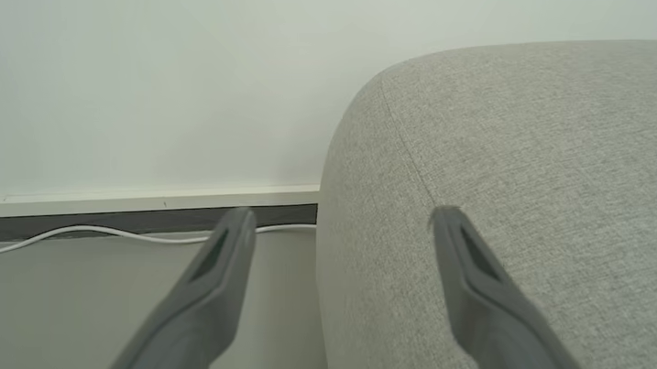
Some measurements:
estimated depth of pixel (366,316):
21.8 cm.
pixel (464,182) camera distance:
20.3 cm.
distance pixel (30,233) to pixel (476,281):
61.3 cm.
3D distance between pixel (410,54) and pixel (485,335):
43.5 cm.
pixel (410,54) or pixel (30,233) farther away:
Pixel (30,233).
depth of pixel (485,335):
8.0 cm.
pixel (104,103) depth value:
47.4 cm.
